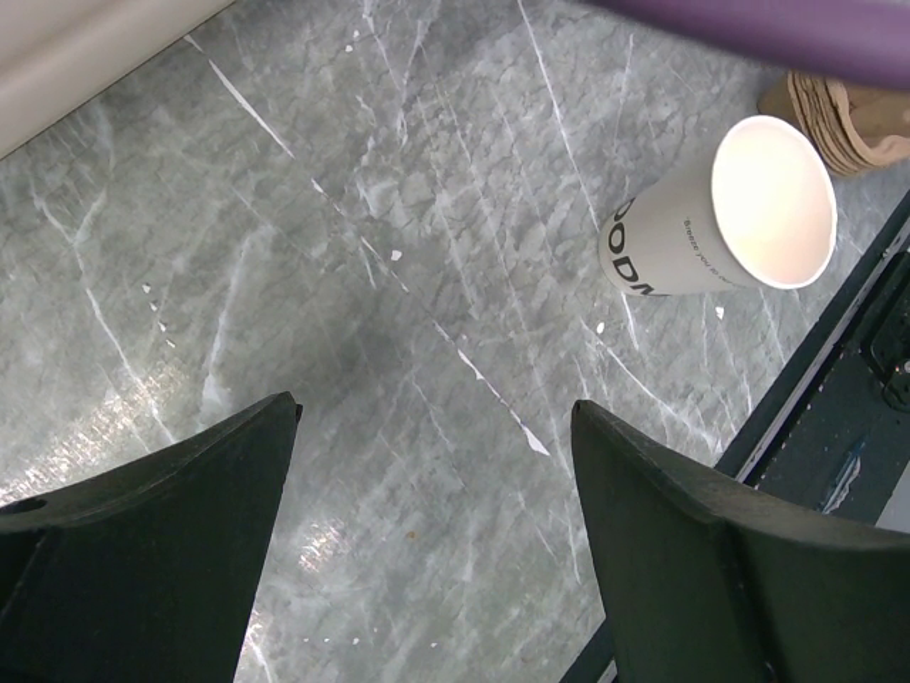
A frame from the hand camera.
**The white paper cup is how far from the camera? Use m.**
0.302 m.

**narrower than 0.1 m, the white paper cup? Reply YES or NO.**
YES.

